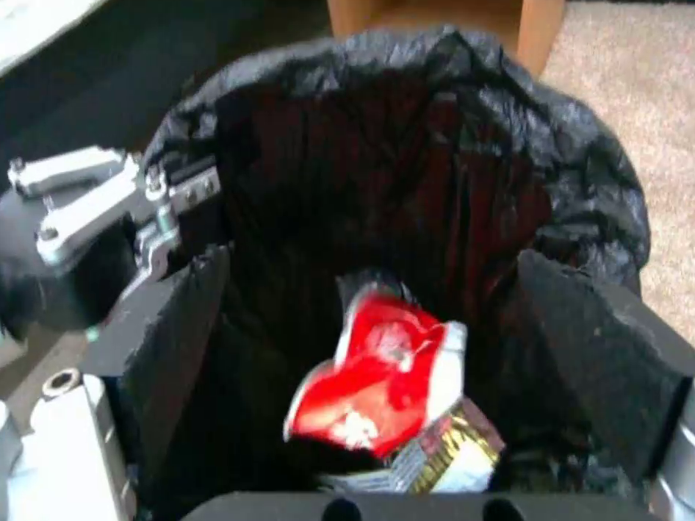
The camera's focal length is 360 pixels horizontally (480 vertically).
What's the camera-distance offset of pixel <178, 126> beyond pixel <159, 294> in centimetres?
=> 11.1 centimeters.
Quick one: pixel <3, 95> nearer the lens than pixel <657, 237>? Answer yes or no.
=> Yes.
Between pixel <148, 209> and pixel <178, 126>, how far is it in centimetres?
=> 4.2 centimeters.
